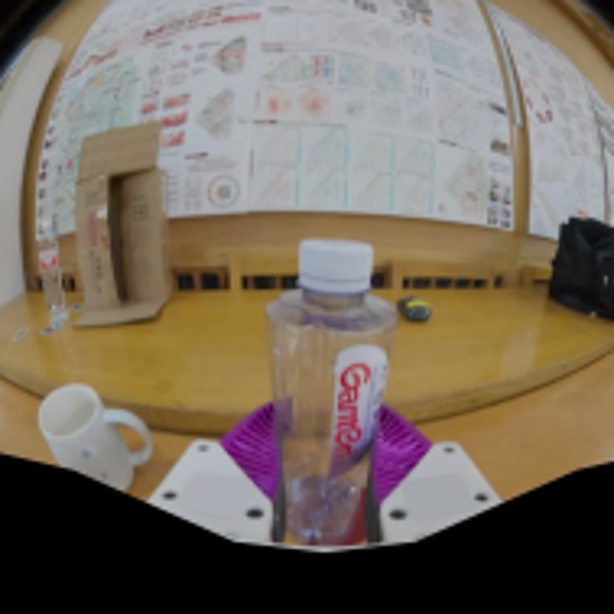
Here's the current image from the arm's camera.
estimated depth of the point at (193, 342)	43.1 cm
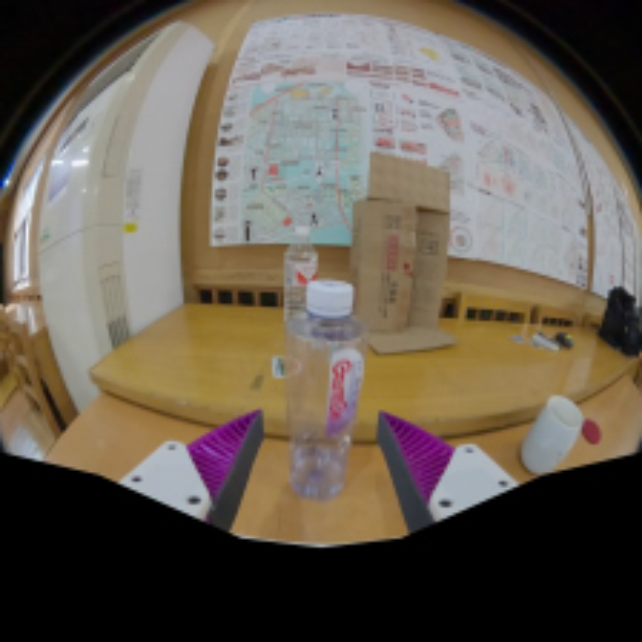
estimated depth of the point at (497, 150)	53.8 cm
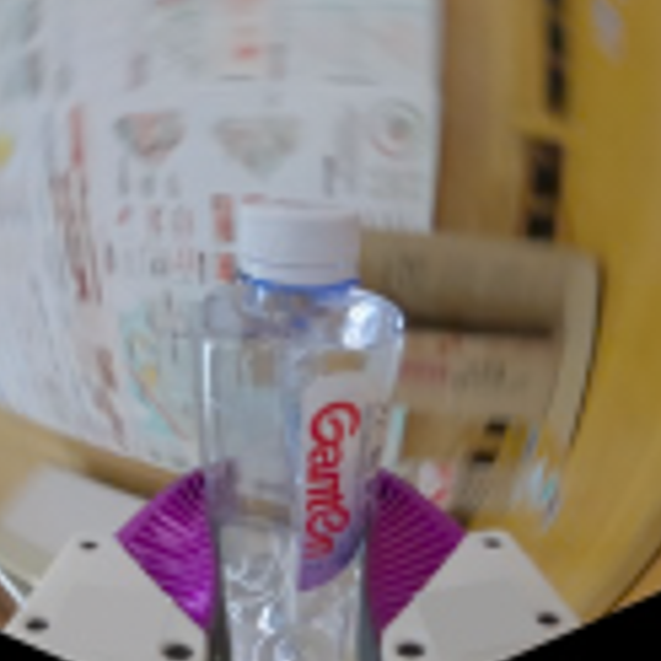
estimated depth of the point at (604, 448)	38.2 cm
